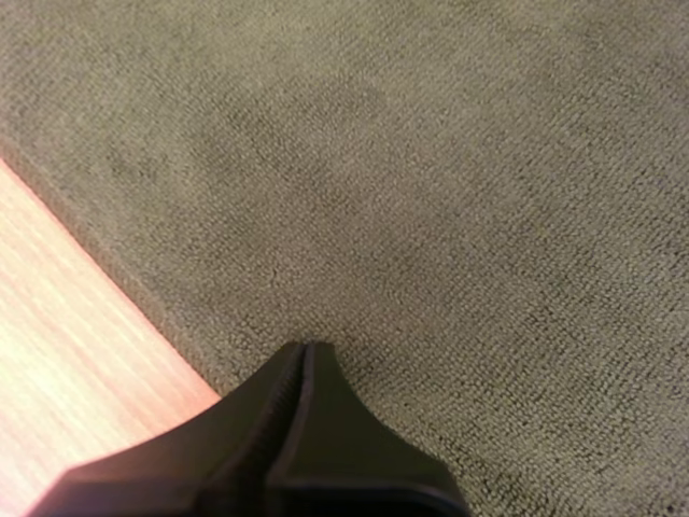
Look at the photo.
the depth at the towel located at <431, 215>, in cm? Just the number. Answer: 16.7
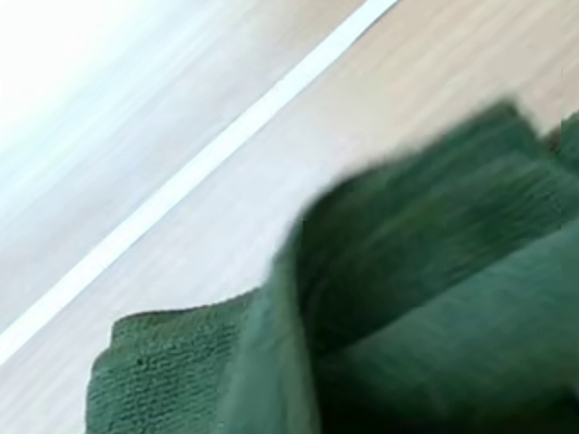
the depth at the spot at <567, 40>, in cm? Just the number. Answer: 22.0
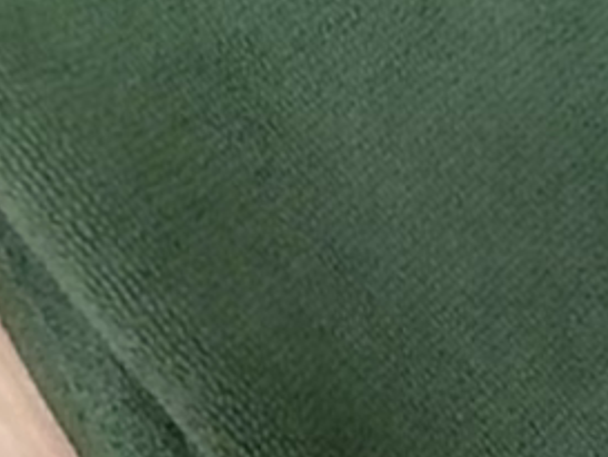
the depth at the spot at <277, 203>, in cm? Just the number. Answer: 15.2
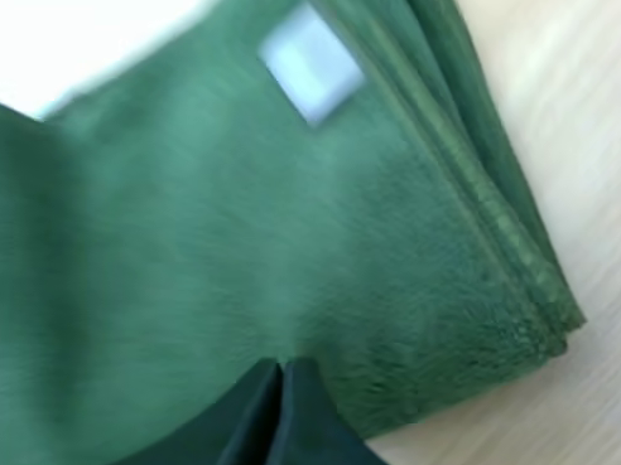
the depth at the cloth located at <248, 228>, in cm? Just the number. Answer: 16.5
